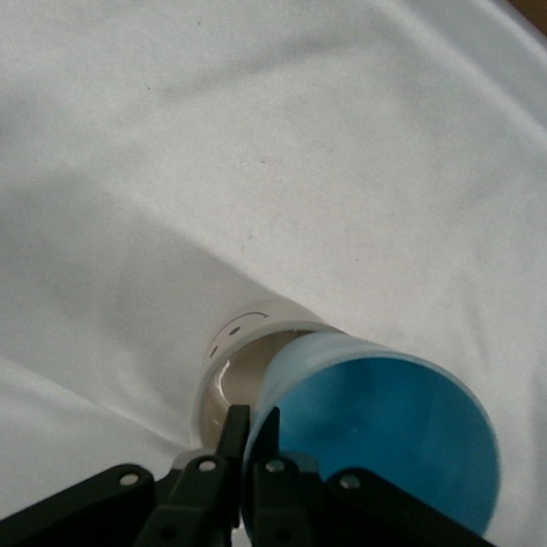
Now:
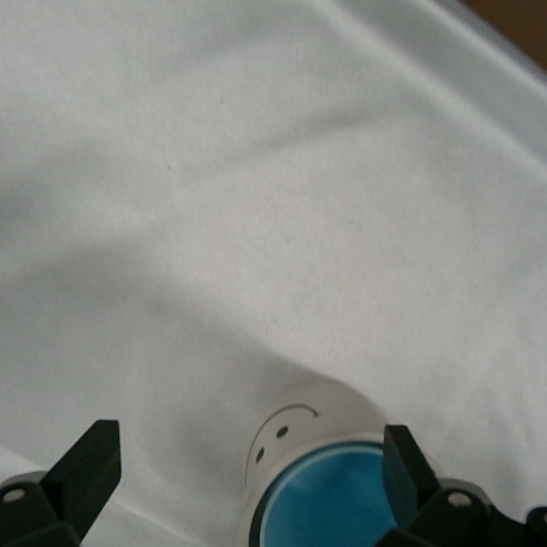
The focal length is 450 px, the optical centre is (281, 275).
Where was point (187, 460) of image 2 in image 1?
[169, 366]
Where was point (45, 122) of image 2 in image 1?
[25, 37]
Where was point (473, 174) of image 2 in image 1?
[438, 101]
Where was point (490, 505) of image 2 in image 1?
on the gripper
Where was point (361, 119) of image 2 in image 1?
[333, 45]
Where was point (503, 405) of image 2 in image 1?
[459, 319]
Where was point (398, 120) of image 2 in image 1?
[368, 47]
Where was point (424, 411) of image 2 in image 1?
[388, 323]
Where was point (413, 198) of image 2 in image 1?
[381, 123]
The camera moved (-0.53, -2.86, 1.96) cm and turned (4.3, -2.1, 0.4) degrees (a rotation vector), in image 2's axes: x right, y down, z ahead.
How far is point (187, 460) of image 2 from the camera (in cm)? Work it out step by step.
In image 1: (169, 366)
Lens distortion: small
With the camera's turn undone = (169, 366) rotated by (-4.3, 2.1, -0.4) degrees = (185, 402)
Parallax in y = 402 - 460 = -58 px
Pixels from centre = 402 - 275 = 127 px
Depth = (focal length × move down - pixels from centre × move ahead) / parallax = (450 × (-2.86) - 127 × 1.96) / (-58) = (-1287 - 248.92) / (-58) = -1535.92 / (-58) = 26.5 cm
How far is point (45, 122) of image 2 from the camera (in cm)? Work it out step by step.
In image 1: (25, 37)
Lens distortion: small
With the camera's turn undone = (25, 37) rotated by (-4.3, 2.1, -0.4) degrees = (53, 84)
Parallax in y = 84 - 122 = -38 px
Pixels from centre = 84 - 275 = -191 px
Depth = (focal length × move down - pixels from centre × move ahead) / parallax = (450 × (-2.86) - (-191) × 1.96) / (-38) = (-1287 - (-374.36)) / (-38) = -912.64 / (-38) = 24.0 cm
